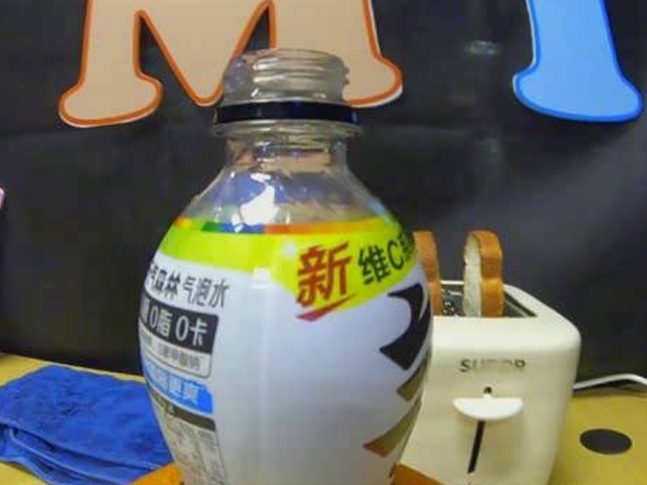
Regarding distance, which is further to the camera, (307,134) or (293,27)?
(293,27)

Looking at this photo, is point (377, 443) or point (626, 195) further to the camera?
point (626, 195)

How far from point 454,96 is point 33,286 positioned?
0.515 metres

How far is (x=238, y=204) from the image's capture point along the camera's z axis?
0.071 meters

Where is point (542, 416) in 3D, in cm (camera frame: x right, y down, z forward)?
(10.5, 9.1, 18.4)

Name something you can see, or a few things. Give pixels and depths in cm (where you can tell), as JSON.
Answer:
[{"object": "uncapped water bottle", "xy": [286, 369]}, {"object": "toaster", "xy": [499, 397], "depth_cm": 18.3}]

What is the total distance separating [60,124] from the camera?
42.7 cm

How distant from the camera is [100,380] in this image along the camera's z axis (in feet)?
1.120

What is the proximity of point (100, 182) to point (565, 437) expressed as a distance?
0.511m

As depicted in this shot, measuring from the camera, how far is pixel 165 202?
1.408 feet

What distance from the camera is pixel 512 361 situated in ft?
0.599

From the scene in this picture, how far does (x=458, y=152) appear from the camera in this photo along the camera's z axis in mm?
402

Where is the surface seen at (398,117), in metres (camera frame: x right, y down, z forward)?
(0.070, -0.130, 0.400)

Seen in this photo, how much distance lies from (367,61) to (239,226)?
37.8cm

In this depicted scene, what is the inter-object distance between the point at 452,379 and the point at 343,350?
144 millimetres

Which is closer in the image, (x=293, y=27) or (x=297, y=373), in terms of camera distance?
(x=297, y=373)

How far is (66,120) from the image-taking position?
1.386 ft

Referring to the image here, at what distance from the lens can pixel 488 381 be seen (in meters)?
0.184
